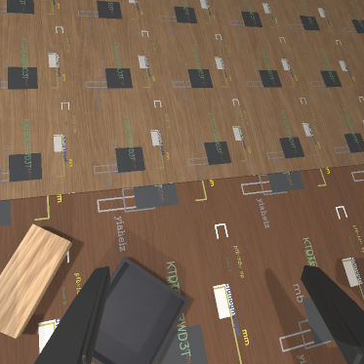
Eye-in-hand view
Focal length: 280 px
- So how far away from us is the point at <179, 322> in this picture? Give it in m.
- 0.399m
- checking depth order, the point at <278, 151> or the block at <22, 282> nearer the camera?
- the block at <22, 282>
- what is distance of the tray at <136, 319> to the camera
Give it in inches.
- 15.0in
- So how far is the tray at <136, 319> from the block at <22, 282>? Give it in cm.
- 15.6cm
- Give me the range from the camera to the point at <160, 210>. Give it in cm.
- 44.3cm
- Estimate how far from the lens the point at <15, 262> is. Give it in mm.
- 342mm
